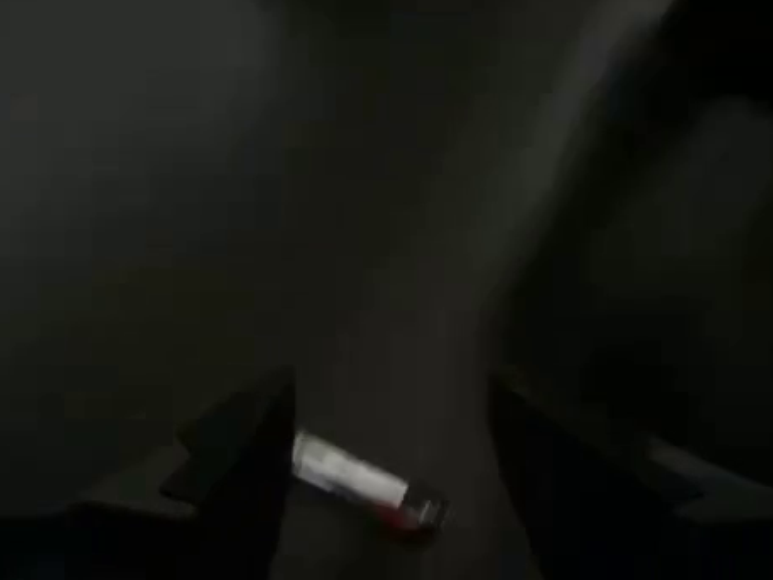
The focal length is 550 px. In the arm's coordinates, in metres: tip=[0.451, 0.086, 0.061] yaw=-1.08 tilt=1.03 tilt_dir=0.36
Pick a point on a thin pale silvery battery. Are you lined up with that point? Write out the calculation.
Thin pale silvery battery: at (405, 502)
Going straight down, the gripper lands at: (333, 485)
Offset right in the picture ~ 0.021 m
Offset up in the picture ~ -0.003 m
Picture right, in the arm's axes = (cos(yaw), sin(yaw)) = (cos(-1.08), sin(-1.08)) = (0.471, -0.882)
Picture up, in the arm's axes = (-sin(yaw), cos(yaw)) = (0.882, 0.471)
Move = offset right * picture right + offset up * picture up = 0.021 * (0.471, -0.882) + (-0.003) * (0.882, 0.471) = (0.007, -0.020) m
Target = tip + move = (0.451, 0.086) + (0.007, -0.020) = (0.458, 0.066) m
Distance to move = sqrt(0.007**2 + (-0.020)**2) = 0.021 m
Lined up (within 0.02 m)? 0.021 >= 0.02, so no
